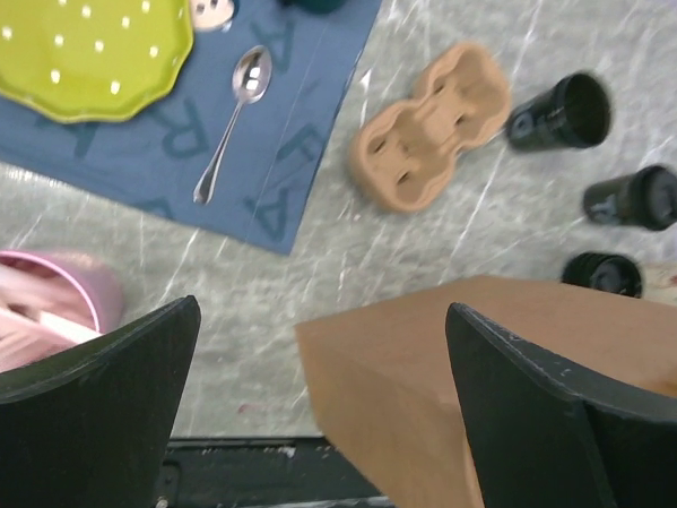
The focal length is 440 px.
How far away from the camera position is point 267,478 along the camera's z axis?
478 mm

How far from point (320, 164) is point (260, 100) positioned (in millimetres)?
94

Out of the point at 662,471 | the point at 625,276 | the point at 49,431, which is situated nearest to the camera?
the point at 662,471

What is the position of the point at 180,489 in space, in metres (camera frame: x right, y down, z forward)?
(-0.160, 0.238, 0.443)

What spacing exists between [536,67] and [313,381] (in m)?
0.53

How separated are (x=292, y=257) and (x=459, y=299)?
0.609ft

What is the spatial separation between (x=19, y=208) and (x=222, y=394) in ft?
0.85

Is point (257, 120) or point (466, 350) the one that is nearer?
point (466, 350)

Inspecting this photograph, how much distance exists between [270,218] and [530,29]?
462 millimetres

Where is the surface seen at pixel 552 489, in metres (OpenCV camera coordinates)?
(0.037, 0.040, 0.075)

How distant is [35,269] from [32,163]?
0.17 metres

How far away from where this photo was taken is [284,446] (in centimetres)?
48.8

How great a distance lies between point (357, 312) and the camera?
0.50 m

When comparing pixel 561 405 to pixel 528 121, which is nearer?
pixel 561 405

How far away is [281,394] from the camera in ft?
1.60

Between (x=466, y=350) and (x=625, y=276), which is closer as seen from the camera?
(x=466, y=350)

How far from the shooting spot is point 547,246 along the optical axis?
0.63 m

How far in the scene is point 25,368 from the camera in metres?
0.09

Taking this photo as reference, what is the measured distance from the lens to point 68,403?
0.08 m

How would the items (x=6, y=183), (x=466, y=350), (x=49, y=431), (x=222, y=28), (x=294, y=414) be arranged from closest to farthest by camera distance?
1. (x=49, y=431)
2. (x=466, y=350)
3. (x=6, y=183)
4. (x=222, y=28)
5. (x=294, y=414)

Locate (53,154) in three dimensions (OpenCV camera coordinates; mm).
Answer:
(-260, -91, 400)

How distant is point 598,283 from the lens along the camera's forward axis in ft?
2.00

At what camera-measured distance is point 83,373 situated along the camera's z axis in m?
0.08
